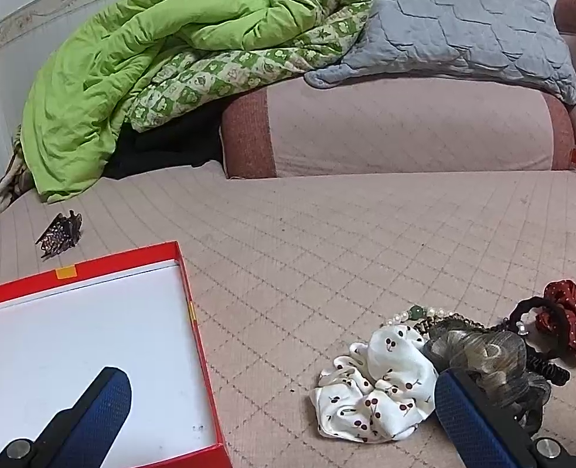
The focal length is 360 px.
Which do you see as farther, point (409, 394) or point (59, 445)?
point (409, 394)

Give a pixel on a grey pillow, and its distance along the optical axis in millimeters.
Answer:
[451,20], 614 millimeters

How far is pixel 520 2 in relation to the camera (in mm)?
613

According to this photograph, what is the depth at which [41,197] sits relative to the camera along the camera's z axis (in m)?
0.638

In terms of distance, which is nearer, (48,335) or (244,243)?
(48,335)

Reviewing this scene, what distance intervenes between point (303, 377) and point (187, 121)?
594mm

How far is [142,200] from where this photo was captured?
22.56 inches

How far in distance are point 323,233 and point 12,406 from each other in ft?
1.250

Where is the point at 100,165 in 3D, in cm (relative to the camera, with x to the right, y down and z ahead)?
(-38.5, -15.0, 66.7)

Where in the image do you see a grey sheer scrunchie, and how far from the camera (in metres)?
(491, 352), 0.157 metres

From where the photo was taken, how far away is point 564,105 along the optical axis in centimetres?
64.9

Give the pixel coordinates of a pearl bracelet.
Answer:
[415, 314]

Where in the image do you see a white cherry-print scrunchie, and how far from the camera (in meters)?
[375, 390], 0.182 meters

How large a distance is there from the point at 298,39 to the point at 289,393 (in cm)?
63.7

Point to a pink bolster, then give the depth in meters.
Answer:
[397, 132], 0.650 meters

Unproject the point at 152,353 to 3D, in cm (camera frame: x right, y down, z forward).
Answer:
(-10.8, 9.3, 26.2)

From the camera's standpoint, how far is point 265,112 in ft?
2.161

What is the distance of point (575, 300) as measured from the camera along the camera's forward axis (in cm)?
24.7

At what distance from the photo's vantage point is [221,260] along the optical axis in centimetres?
40.3

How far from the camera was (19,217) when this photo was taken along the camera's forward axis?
57.8 centimetres

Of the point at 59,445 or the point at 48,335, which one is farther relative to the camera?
the point at 48,335

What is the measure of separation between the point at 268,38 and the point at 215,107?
0.574 feet

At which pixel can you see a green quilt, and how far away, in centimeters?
(146, 68), 68.2 centimeters
